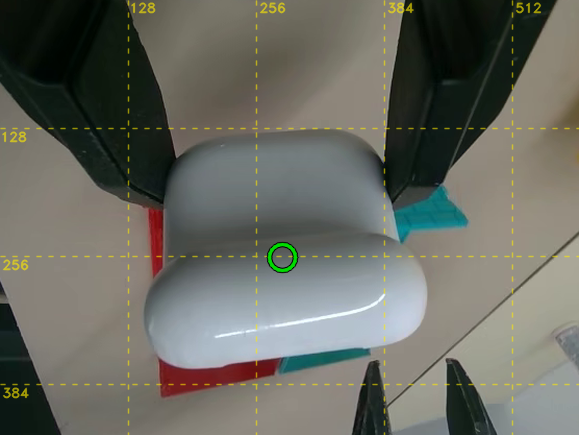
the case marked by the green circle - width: 47 millimeters
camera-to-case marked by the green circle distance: 72 millimeters
